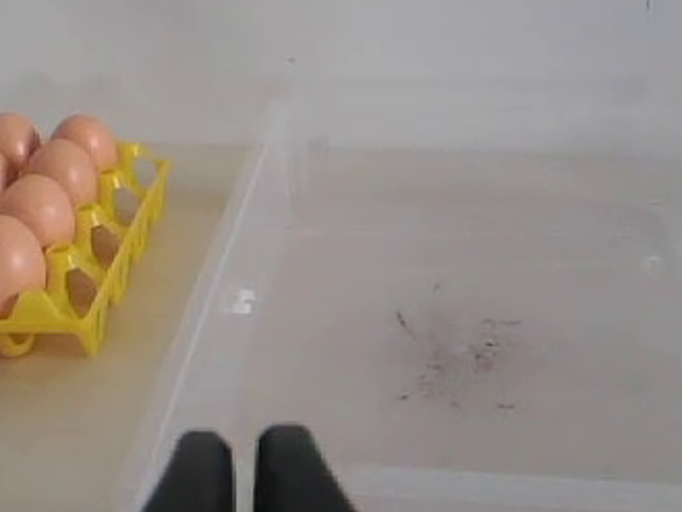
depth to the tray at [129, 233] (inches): 22.9
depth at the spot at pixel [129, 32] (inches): 28.8
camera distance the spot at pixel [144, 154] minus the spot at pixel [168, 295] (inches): 4.4
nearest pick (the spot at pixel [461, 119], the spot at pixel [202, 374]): spot at pixel [202, 374]
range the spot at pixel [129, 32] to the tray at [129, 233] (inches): 8.4
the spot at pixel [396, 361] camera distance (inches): 19.8
